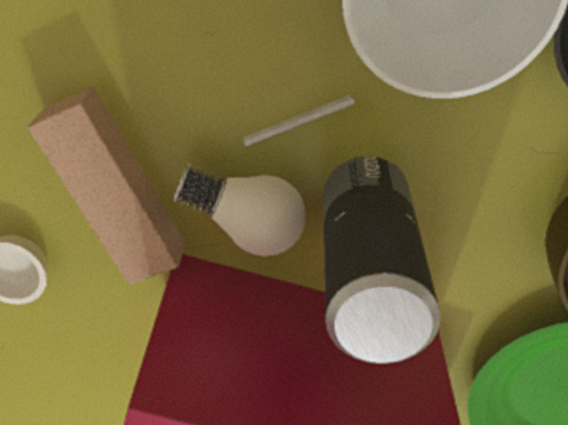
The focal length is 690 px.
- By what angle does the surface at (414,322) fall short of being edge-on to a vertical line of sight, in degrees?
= 90
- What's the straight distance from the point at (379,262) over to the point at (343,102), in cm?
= 12.1
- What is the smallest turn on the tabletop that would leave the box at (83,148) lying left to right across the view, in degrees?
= 67
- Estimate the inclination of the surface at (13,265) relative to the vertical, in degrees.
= 90
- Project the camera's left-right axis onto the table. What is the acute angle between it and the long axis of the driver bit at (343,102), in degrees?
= 23
